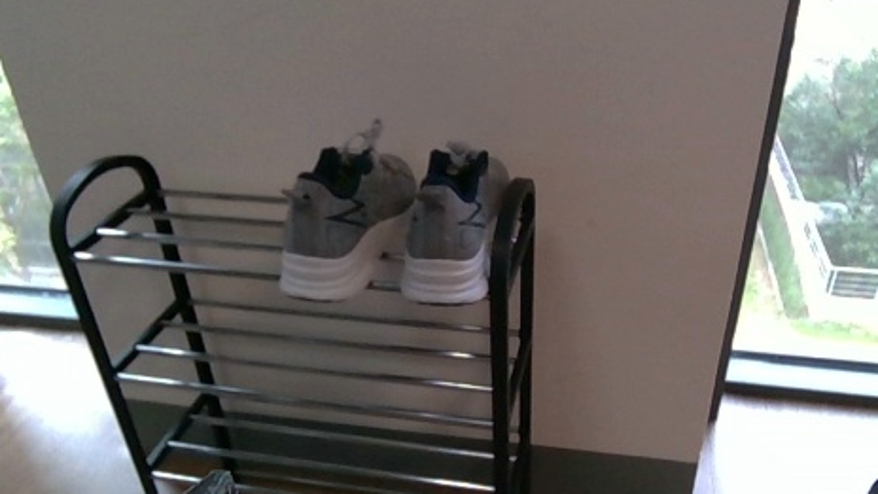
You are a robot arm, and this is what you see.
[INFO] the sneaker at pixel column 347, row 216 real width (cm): 10
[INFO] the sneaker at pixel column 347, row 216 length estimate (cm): 16
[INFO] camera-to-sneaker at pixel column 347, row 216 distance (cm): 68
